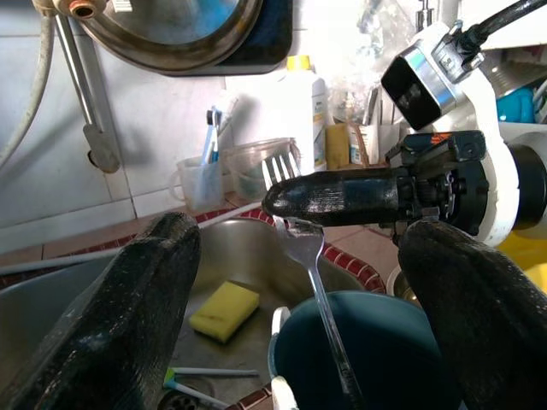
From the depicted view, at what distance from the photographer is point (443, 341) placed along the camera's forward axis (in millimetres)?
82

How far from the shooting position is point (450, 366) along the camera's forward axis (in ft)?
0.258

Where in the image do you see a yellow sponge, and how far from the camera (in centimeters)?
(224, 310), 52.5 centimeters

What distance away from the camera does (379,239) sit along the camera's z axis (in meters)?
0.434

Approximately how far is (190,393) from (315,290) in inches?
13.15

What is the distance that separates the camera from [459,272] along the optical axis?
75 mm

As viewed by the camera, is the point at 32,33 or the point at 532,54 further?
the point at 532,54

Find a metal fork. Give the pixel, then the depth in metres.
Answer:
(301,243), 0.188 metres

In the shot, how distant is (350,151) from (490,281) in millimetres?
713

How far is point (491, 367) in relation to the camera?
0.215 ft

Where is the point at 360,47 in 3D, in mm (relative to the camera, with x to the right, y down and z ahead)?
(161, -298, 657)

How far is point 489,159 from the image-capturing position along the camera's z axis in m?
0.161

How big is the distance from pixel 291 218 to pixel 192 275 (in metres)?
0.097

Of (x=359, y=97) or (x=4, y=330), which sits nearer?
(x=4, y=330)

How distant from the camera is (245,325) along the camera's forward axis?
1.731 ft

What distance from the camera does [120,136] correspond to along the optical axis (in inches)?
20.53

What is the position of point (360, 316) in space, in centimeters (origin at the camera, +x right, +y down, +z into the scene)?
(4.7, 6.4, 19.4)

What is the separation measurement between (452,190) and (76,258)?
45.6 centimetres

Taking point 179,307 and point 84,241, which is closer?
point 179,307
